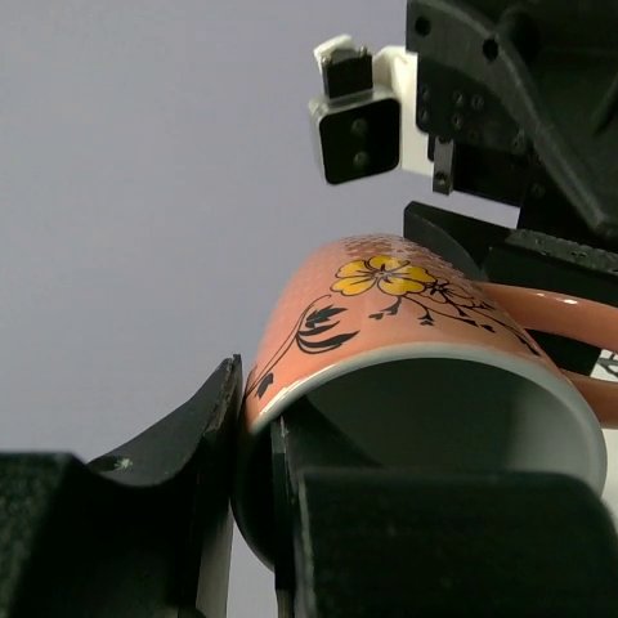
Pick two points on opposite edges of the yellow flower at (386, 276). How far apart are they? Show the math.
Real size ~ 2.4 cm
Endpoints: (336, 276), (431, 276)
Apparent size = 431 - 336 = 95 px
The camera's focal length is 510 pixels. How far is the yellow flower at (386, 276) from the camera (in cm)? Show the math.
Depth = focal length * real size / apparent size = 510 * 2.4 / 95 = 12.9 cm
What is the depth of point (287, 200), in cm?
69.2
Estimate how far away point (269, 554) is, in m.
0.115
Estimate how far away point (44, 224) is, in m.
0.591
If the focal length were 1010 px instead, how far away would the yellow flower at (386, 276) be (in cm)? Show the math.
Depth = focal length * real size / apparent size = 1010 * 2.4 / 95 = 25.5 cm
